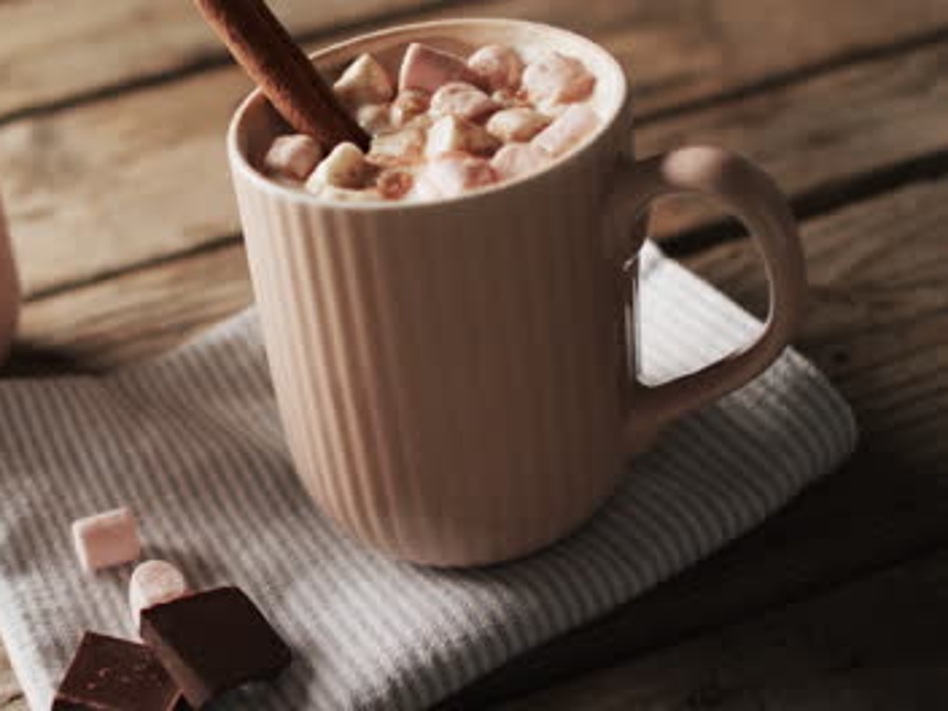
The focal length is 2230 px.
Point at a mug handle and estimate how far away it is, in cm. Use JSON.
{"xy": [768, 243], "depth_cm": 46.6}
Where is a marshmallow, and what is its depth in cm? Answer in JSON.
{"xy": [453, 176], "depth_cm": 46.0}
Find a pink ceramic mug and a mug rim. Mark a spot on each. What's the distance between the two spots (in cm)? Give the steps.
Pink ceramic mug: pixel (483, 321), depth ≈ 46.6 cm
Mug rim: pixel (448, 200), depth ≈ 45.0 cm
Gap across the image ≈ 2.6 cm
Depth gap = 46.6 − 45.0 = 1.6 cm
Straight-line distance = √(gap across the image² + depth gap²) = √(2.6² + 1.6²) = 3.1 cm
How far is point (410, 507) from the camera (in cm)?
49.9
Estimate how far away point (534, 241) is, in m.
0.458
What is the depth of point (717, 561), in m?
0.509
